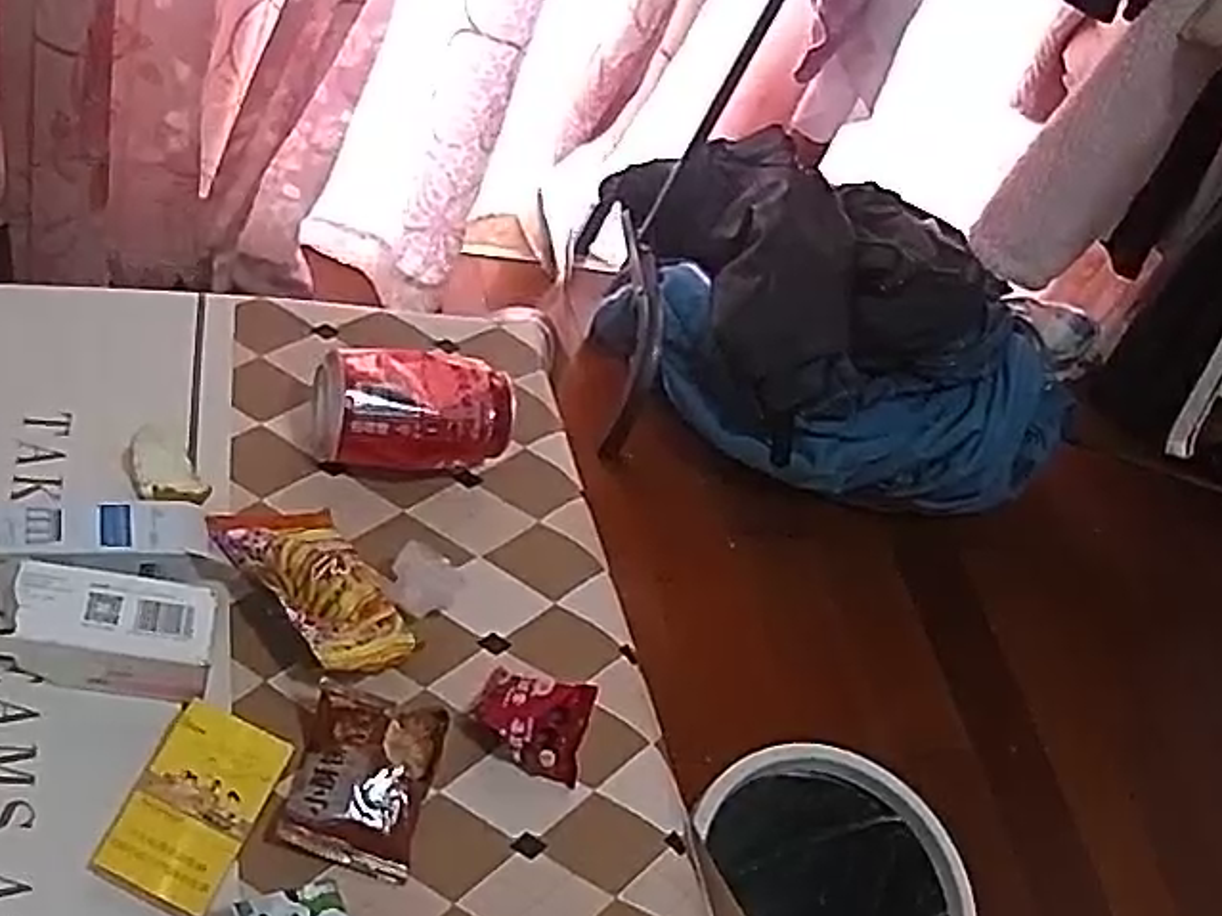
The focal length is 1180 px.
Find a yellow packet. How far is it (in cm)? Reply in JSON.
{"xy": [192, 807], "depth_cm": 43.8}
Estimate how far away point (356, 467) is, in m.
0.575
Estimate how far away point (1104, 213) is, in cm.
144.4
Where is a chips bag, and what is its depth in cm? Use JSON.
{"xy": [316, 589], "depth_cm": 50.9}
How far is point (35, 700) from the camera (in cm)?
44.2
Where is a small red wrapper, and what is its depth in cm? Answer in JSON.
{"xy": [534, 721], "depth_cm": 51.7}
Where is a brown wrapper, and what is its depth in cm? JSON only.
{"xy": [360, 783], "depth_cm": 47.7}
